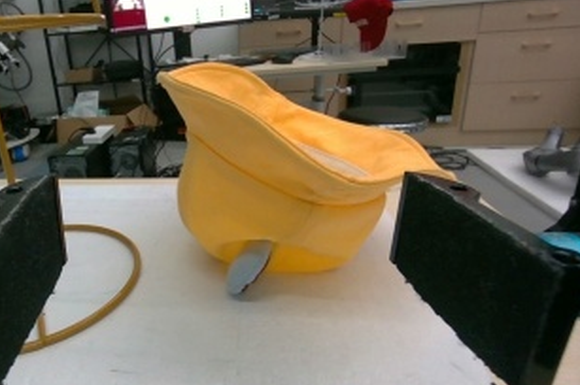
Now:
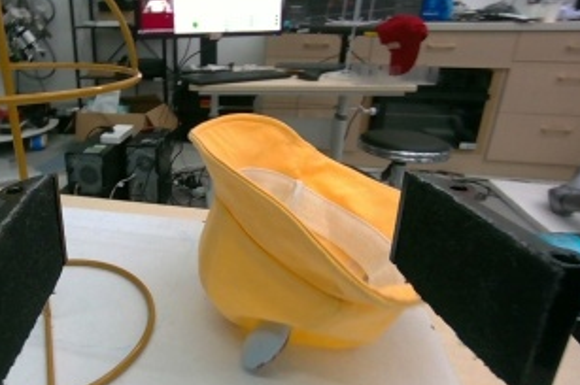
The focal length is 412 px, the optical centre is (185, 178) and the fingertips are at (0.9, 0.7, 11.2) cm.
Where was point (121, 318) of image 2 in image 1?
[108, 268]
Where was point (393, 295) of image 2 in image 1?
[369, 178]
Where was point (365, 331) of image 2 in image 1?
[342, 240]
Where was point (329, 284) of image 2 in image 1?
[300, 186]
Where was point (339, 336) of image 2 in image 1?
[316, 249]
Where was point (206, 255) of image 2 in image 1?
[184, 189]
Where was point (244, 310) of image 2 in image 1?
[224, 236]
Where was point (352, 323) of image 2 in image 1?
[327, 227]
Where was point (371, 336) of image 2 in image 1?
[349, 251]
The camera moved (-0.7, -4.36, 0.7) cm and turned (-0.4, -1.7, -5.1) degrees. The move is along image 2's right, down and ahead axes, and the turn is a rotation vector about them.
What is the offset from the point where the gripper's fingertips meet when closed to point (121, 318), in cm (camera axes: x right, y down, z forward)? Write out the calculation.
In image 1: (108, 268)
Lens distortion: small
Corrected for the turn = (108, 268) rotated by (0.4, 1.7, 5.1) degrees = (113, 258)
Disparity in y = 258 − 318 = -60 px
Pixels from centre = 258 − 178 = 80 px
Depth = (focal length × move down − pixels from centre × move ahead) / disparity = (412 × (-4.36) − 80 × 0.7) / (-60) = (-1796.32 − 56) / (-60) = -1852.32 / (-60) = 30.9 cm
Right of the camera = (x − centre x) × depth / focal length = (121 − 185) × 30.9 / 412 = -4.8 cm
Down from the camera = (y − centre y) × depth / focal length = (318 − 178) × 30.9 / 412 = 10.5 cm
From the fingertips = (right, down, depth) − fingertips = (-4.8, 10.5, 30.9) − (0.9, 0.7, 11.2) = (-5.7, 9.8, 19.7) cm
Is that point where the fingertips would close? no
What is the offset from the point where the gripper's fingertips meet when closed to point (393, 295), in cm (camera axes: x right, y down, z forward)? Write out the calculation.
In image 1: (369, 178)
Lens distortion: small
Corrected for the turn = (369, 178) rotated by (0.4, 1.7, 5.1) degrees = (383, 192)
Disparity in y = 192 − 295 = -103 px
Pixels from centre = 192 − 178 = 14 px
Depth = (focal length × move down − pixels from centre × move ahead) / disparity = (412 × (-4.36) − 14 × 0.7) / (-103) = (-1796.32 − 9.8) / (-103) = -1806.12 / (-103) = 17.5 cm
Right of the camera = (x − centre x) × depth / focal length = (393 − 185) × 17.5 / 412 = 8.8 cm
Down from the camera = (y − centre y) × depth / focal length = (295 − 178) × 17.5 / 412 = 5.0 cm
From the fingertips = (right, down, depth) − fingertips = (8.8, 5.0, 17.5) − (0.9, 0.7, 11.2) = (7.9, 4.3, 6.3) cm
Is that point where the fingertips would close? no
